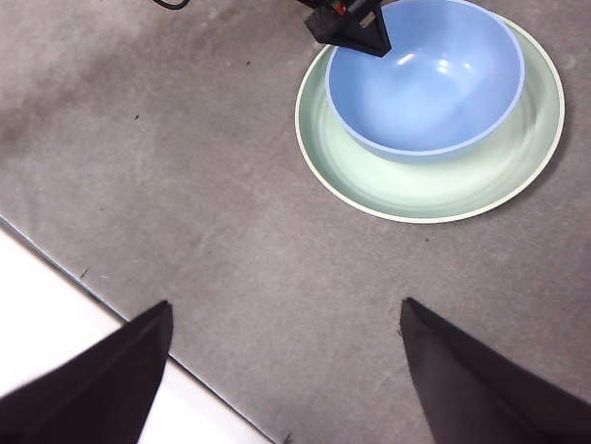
Robot: what's my move to the bowl located at 425,72 in my own frame, on all axes? Answer in a sentence.
=> It's 120 mm to the right, 43 mm up and 294 mm forward.
